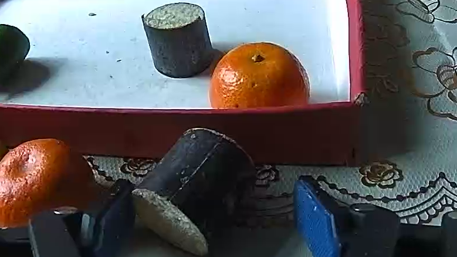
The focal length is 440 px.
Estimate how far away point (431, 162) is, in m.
0.169
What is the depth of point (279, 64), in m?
0.180
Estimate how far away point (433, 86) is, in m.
0.208
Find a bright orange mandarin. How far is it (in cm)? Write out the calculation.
Pixel: (252, 75)
Endpoints: (211, 77), (305, 72)
Apparent size = sqrt((305 - 211)^2 + (77 - 72)^2) = 94 px
True size: about 3.9 cm
Depth = focal length * true size / apparent size = 440 * 3.9 / 94 = 18.3 cm
